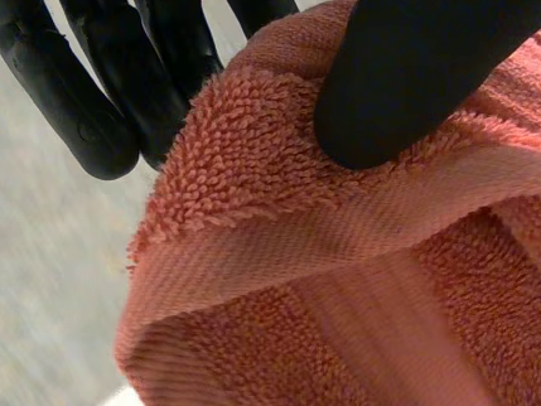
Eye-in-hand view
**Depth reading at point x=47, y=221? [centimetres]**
59.3

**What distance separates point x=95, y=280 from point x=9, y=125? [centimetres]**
22.0

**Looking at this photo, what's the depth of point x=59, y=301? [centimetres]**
61.5

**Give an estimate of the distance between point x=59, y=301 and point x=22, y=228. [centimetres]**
10.6

